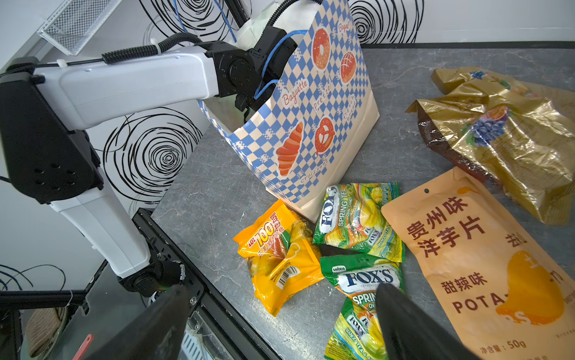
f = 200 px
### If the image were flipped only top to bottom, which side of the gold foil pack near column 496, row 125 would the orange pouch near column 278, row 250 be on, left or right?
left

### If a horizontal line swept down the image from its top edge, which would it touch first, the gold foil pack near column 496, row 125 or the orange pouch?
the gold foil pack

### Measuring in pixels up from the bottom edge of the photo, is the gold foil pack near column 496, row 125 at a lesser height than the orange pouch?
no

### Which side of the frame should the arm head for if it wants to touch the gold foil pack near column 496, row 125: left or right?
right

